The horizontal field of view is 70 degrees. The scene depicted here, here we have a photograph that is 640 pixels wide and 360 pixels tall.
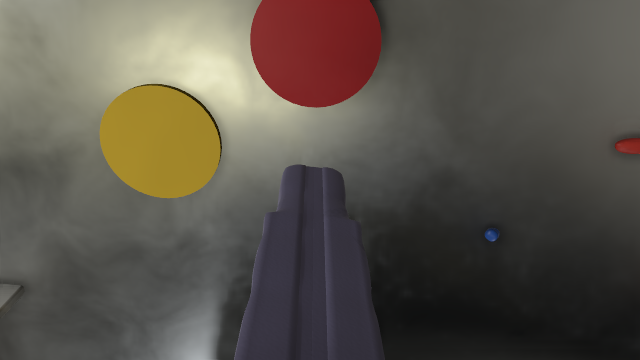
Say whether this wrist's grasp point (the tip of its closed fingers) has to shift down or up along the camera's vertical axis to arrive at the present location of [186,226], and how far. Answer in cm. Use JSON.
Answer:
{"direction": "down", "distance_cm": 3.0}

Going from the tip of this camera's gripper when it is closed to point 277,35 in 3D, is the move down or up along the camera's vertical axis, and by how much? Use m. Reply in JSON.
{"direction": "up", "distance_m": 0.085}

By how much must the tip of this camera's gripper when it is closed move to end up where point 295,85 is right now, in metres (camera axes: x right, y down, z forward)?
(-0.012, -0.059, 0.105)

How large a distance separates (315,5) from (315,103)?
0.06 metres

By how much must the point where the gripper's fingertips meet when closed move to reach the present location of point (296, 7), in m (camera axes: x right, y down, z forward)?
(-0.010, -0.099, 0.086)

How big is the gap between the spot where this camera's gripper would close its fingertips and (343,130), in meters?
0.13

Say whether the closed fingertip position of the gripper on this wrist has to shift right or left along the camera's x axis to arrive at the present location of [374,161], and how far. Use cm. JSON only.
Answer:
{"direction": "right", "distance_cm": 3.9}

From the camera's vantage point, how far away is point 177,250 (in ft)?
1.08

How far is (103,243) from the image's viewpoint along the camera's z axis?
327 mm

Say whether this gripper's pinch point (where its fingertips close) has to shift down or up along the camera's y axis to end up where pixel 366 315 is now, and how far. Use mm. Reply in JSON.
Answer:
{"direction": "down", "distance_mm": 25}

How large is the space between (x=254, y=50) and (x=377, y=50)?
0.07 meters

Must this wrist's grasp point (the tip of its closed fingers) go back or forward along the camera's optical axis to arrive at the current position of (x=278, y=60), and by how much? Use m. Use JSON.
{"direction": "forward", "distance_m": 0.098}

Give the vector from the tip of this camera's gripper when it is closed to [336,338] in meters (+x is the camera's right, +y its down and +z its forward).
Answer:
(0.006, 0.027, -0.082)

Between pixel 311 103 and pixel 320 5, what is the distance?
0.185 feet

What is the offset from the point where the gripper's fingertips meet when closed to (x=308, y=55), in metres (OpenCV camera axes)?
(-0.004, -0.075, 0.097)

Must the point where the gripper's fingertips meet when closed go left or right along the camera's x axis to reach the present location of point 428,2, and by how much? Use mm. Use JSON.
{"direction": "right", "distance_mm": 65}

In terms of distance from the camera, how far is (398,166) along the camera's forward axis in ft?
1.00

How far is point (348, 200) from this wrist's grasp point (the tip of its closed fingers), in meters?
0.15

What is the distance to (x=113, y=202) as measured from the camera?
314 millimetres

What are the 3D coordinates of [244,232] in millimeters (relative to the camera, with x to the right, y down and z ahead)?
(-54, 37, 324)
